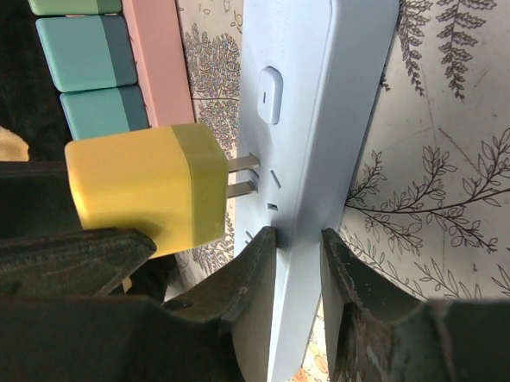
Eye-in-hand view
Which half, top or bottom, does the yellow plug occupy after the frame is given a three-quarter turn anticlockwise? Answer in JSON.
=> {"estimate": "top"}
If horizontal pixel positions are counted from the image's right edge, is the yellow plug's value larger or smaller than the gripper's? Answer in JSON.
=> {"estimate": "larger"}
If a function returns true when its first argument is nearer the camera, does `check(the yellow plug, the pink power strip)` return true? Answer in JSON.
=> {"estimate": "yes"}
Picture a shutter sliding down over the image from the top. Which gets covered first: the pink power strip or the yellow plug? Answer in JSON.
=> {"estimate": "the pink power strip"}
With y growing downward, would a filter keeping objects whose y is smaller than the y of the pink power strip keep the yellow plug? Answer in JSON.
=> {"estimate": "no"}
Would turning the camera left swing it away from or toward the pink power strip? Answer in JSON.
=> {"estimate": "toward"}
